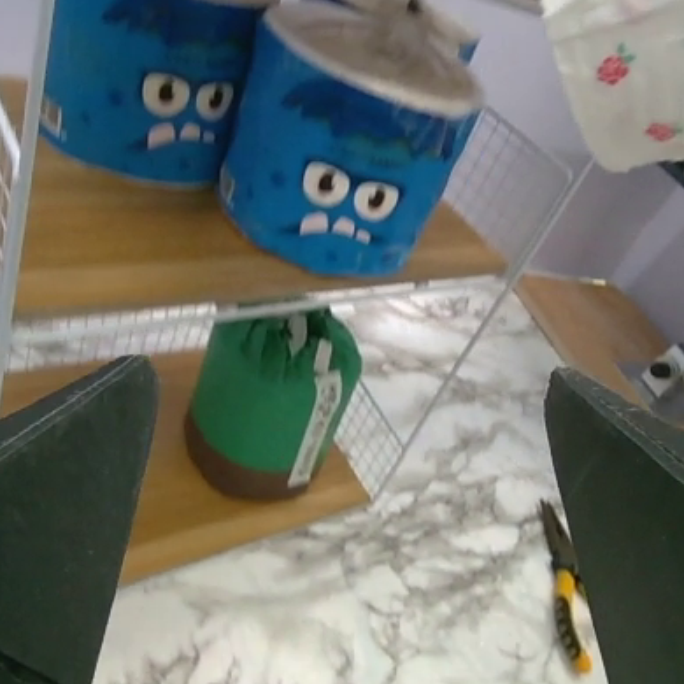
For the green roll @ (276, 379), what's the left/right correction for the gripper?
Answer: It's 5.7 cm left.
Is the green roll @ (276, 379) still farther away than 8 cm along the line the tool tip is pointing?
Answer: Yes.
